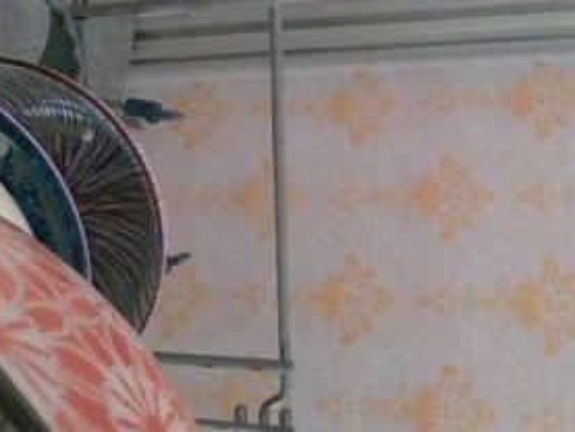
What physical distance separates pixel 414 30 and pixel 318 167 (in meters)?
0.12

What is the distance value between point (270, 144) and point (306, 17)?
95mm

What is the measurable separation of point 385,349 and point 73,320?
0.46m

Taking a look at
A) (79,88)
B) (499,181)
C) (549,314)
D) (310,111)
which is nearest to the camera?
(79,88)

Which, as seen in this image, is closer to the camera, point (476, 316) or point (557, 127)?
point (476, 316)

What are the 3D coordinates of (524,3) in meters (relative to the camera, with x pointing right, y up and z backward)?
(0.159, 0.144, -0.563)

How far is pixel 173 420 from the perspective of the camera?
0.07 m

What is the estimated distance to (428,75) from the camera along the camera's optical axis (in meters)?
0.59

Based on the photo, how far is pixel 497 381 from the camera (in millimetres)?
502

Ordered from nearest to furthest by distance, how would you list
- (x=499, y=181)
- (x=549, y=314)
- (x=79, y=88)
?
(x=79, y=88) < (x=549, y=314) < (x=499, y=181)

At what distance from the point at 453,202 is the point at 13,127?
15.41 inches

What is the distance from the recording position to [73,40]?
1.038 ft

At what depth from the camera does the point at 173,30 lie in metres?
0.62

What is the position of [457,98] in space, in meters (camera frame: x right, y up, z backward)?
(0.117, 0.081, -0.576)

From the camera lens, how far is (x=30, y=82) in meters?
0.24

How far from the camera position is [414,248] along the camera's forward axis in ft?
1.78

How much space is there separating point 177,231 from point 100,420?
1.711ft

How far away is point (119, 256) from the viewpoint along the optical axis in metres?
0.24

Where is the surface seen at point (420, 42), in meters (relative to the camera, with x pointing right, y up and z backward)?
(0.092, 0.122, -0.583)

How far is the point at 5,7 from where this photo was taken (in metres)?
0.41

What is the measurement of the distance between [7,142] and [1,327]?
147mm
